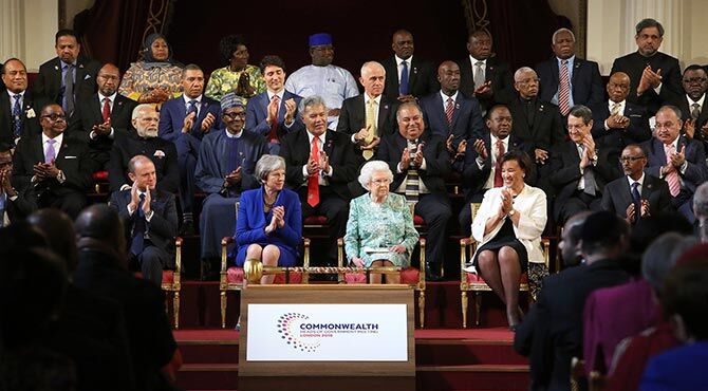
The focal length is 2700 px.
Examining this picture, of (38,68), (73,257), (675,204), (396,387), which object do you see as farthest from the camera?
(38,68)

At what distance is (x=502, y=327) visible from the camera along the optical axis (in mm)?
18076

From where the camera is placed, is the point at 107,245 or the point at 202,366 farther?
the point at 202,366

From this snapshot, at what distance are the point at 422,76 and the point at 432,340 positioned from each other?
19.8 ft

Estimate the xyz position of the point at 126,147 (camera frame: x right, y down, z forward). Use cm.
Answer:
(-166, -35, 1964)

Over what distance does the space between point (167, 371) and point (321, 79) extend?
12015 mm

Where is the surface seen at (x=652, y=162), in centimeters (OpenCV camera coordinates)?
(215, -24, 1939)

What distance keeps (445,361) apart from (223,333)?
1668mm

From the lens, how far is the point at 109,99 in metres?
21.1

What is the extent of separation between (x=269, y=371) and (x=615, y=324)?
6499mm

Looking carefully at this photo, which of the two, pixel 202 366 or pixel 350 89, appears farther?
pixel 350 89

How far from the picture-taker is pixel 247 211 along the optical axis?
17620mm

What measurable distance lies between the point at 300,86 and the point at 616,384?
1416 centimetres

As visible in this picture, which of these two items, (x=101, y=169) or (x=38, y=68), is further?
(x=38, y=68)

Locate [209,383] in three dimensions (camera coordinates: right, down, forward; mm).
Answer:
(-842, 1095, 15746)

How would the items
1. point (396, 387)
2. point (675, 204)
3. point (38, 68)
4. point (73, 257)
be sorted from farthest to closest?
1. point (38, 68)
2. point (675, 204)
3. point (396, 387)
4. point (73, 257)

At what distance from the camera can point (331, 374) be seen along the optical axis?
49.8 ft

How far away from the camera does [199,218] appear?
65.5ft

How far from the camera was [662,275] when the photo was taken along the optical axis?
8.17 m

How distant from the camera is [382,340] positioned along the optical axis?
50.3ft

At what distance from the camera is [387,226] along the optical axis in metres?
17.7

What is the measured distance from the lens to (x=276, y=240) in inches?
691

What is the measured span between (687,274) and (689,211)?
11821 mm
